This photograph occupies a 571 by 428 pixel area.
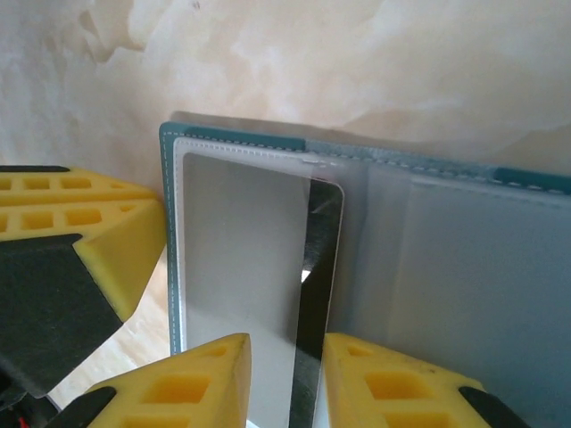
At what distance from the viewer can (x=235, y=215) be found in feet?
0.354

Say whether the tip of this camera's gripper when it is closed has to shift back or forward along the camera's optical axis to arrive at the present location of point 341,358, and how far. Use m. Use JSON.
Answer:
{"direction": "back", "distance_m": 0.018}

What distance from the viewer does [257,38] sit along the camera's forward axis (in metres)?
0.094

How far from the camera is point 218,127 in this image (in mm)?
110

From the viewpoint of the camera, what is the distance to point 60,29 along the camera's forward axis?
0.509 feet

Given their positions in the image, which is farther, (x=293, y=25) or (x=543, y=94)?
(x=293, y=25)

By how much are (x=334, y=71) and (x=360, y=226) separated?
38 mm

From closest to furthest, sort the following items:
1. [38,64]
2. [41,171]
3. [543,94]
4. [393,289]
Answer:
1. [543,94]
2. [393,289]
3. [41,171]
4. [38,64]

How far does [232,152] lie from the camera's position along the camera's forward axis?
0.338 ft

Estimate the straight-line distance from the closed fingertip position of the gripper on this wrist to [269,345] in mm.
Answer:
22

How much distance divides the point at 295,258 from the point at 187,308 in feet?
0.189

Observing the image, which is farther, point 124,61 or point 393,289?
point 124,61

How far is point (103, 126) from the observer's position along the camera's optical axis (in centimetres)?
15.1

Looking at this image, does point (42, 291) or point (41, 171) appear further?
point (41, 171)

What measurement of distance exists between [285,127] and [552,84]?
0.058 meters

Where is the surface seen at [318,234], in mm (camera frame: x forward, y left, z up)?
(94, -9, -5)

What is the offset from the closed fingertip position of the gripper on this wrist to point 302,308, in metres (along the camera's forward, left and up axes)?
(0.009, -0.004, 0.009)

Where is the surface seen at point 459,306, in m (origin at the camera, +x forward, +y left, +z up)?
(0.079, -0.039, -0.020)

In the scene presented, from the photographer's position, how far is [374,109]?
80mm

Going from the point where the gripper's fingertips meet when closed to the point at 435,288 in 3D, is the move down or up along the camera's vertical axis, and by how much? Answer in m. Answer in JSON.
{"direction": "up", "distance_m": 0.019}

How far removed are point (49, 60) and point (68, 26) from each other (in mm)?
27

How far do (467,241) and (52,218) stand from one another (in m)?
0.114

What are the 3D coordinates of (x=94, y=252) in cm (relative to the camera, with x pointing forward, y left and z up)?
(9.8, 5.4, -1.0)

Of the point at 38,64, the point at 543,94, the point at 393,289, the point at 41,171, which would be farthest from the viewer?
the point at 38,64

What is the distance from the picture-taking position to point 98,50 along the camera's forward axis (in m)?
0.141

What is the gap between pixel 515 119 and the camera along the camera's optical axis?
2.54 inches

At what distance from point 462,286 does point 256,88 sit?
73 mm
